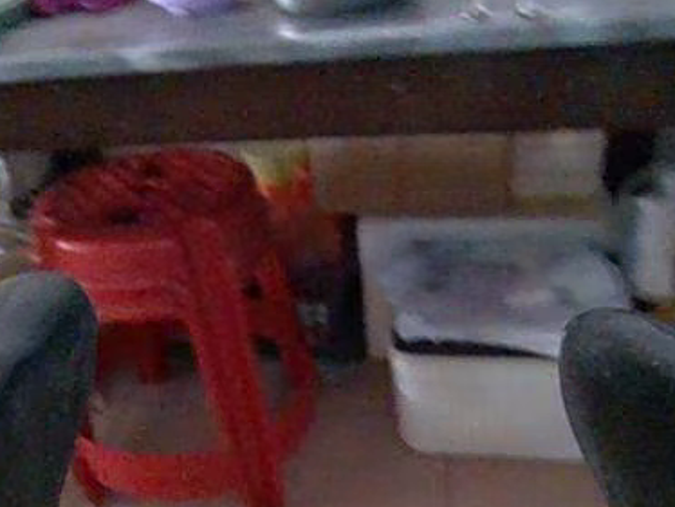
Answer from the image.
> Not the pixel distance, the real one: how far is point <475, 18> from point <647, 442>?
53.4 cm
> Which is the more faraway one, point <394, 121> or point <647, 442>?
Point <394, 121>
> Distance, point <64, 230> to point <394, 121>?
46.3 cm
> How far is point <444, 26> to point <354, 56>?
7.2 cm
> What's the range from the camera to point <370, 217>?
108.4 cm
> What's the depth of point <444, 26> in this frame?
56.4 cm
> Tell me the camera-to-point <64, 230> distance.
86.1 cm
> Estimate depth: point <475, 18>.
57.3 cm
